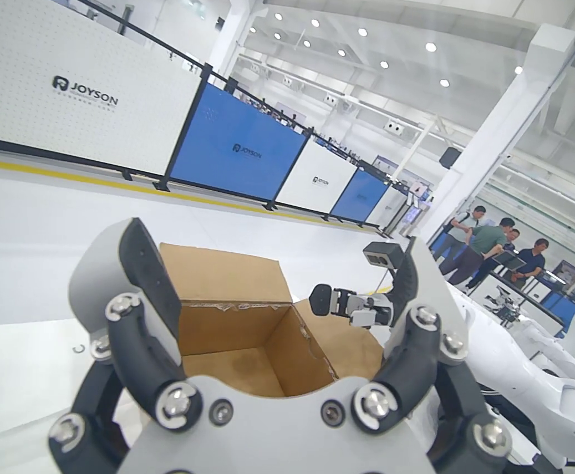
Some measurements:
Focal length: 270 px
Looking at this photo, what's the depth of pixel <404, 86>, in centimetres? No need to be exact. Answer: 852 cm.
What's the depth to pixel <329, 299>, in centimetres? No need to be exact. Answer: 49 cm.
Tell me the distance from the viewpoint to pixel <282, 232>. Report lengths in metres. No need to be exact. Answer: 3.17 m.
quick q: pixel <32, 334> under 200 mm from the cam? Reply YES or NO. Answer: NO.
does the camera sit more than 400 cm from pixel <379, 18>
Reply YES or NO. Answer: YES.
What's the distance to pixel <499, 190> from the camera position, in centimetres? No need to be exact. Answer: 809 cm.
